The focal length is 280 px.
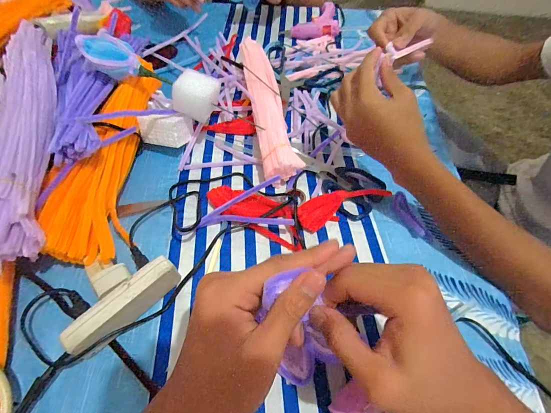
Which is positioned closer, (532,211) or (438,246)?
(438,246)

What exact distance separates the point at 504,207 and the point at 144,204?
2.277 feet

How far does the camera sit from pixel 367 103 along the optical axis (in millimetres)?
301

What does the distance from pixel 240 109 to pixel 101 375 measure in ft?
1.309

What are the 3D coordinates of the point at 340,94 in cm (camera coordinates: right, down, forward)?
(7.8, -13.5, 34.1)

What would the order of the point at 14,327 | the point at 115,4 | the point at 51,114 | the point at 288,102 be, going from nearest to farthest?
the point at 14,327 → the point at 51,114 → the point at 288,102 → the point at 115,4

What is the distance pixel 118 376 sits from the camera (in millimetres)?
274

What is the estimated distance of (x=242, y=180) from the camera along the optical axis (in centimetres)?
41.1

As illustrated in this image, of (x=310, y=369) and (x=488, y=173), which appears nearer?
(x=310, y=369)

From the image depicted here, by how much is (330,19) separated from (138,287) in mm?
655

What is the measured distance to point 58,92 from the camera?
37.7 centimetres

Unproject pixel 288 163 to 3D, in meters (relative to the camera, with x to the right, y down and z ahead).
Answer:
(0.017, -0.057, 0.375)

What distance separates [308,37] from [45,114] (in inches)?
19.92

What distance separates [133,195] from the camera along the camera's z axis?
0.391m

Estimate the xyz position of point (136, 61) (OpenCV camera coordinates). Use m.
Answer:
(-0.186, -0.195, 0.383)

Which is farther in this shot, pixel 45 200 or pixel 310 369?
pixel 45 200

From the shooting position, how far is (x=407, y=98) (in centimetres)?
30.6

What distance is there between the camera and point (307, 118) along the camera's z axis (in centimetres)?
46.4

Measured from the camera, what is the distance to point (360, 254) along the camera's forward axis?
34.4 cm

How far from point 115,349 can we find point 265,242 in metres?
0.191

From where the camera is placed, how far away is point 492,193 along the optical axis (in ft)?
2.131

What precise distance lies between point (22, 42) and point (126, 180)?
0.209 m

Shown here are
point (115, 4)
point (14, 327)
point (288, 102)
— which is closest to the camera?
point (14, 327)
